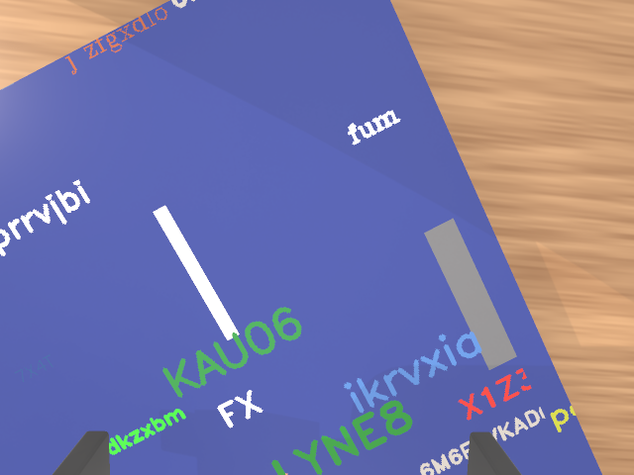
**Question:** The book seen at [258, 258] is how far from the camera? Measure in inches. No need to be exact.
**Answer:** 5 inches

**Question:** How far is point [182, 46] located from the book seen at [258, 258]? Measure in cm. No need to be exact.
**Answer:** 6 centimetres

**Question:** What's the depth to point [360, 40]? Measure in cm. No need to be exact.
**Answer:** 13 centimetres

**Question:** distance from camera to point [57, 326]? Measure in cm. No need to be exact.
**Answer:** 14 centimetres

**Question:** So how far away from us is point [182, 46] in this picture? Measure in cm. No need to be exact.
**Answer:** 13 centimetres

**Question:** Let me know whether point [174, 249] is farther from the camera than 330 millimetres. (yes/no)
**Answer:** no

